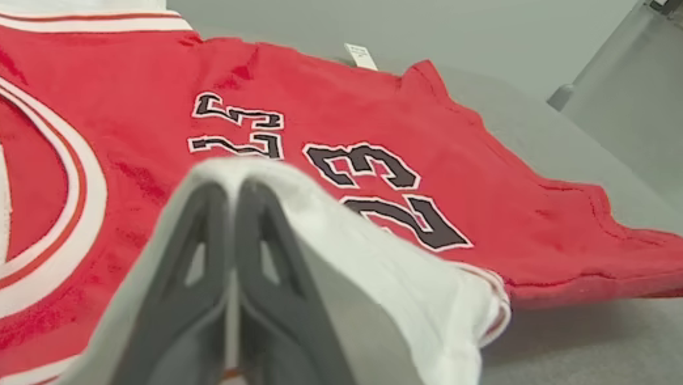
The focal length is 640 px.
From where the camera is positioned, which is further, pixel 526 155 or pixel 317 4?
pixel 317 4

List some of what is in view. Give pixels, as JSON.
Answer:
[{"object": "white cloth", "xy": [370, 292]}]

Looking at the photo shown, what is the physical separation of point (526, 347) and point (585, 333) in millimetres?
60

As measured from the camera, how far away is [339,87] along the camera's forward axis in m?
0.469

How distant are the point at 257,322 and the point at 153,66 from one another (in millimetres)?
327

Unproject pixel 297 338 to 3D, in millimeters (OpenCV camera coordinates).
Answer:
(-5, 17, 76)

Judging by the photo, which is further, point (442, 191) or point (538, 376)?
point (442, 191)

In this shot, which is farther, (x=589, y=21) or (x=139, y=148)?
(x=589, y=21)

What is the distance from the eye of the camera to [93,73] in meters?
0.343

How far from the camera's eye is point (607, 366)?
1.305 feet

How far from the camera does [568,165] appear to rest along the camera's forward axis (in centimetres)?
61.1

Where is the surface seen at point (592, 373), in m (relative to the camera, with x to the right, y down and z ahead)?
(0.134, 0.099, 0.384)

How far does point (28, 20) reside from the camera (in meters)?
0.350

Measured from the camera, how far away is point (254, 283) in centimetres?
8.2

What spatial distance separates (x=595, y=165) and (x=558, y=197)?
0.198 m

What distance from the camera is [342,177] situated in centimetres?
38.7

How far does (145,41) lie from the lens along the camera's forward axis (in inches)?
15.28

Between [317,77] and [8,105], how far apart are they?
0.747ft
